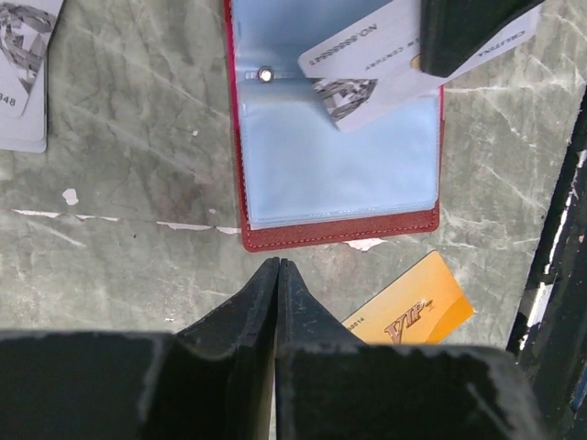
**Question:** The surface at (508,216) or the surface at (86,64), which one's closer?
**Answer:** The surface at (86,64)

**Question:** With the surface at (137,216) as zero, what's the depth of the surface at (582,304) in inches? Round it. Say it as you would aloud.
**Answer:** Three inches

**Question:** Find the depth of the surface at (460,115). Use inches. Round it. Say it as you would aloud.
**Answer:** Eight inches

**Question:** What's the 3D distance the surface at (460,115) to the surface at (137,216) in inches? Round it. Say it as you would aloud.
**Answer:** Seven inches

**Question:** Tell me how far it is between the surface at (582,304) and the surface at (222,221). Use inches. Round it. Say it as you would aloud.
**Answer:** Nine inches

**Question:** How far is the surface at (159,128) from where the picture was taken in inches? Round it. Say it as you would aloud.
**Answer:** Seven inches

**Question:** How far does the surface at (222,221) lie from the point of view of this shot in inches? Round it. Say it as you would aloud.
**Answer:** Seven inches

